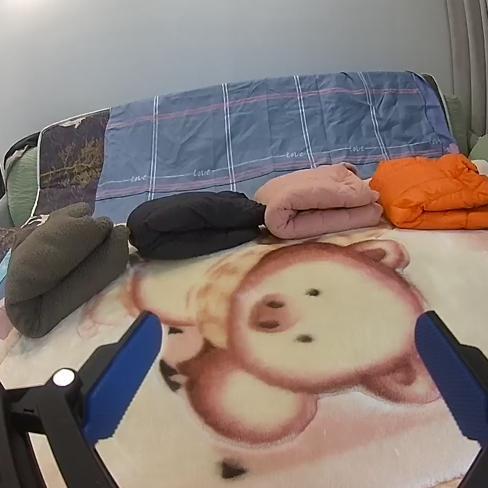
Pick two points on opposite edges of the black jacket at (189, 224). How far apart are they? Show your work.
True span ~ 25.2 cm
Edge pixels: (128, 234), (265, 213)
Apparent span = sqrt((265 - 128)**2 + (234 - 213)**2) = 139 px
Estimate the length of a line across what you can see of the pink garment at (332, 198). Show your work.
True span ~ 21.1 cm
Edge pixels: (265, 210), (374, 191)
Apparent span = sqrt((374 - 265)**2 + (210 - 191)**2) = 111 px
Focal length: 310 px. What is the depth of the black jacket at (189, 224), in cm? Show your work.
Distance = focal length * true span / apparent span = 310 * 25.2 / 139 = 56.2 cm
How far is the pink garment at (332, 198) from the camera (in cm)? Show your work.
Distance = focal length * true span / apparent span = 310 * 21.1 / 111 = 58.9 cm
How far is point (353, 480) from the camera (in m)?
0.160
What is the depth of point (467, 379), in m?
0.072
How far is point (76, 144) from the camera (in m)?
1.164
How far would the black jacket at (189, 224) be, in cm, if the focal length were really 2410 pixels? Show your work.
Distance = focal length * true span / apparent span = 2410 * 25.2 / 139 = 436.9 cm
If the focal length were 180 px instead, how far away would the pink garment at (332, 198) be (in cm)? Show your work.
Distance = focal length * true span / apparent span = 180 * 21.1 / 111 = 34.2 cm
